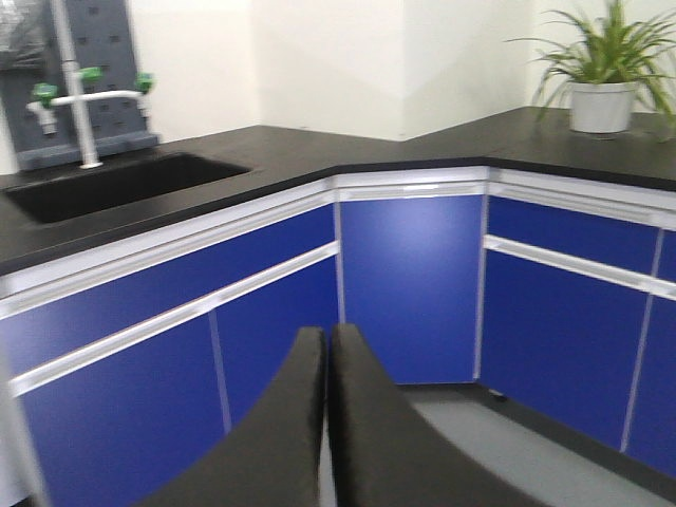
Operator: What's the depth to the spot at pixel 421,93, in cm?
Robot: Its depth is about 152 centimeters.
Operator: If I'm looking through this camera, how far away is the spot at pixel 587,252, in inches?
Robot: It's roughly 47 inches from the lens.
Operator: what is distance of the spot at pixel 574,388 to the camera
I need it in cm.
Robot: Somewhere near 133 centimeters.
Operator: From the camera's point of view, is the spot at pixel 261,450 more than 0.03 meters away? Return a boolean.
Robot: true
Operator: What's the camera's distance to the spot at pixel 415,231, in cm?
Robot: Around 139 centimeters.
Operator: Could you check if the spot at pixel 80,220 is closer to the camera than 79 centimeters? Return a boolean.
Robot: false
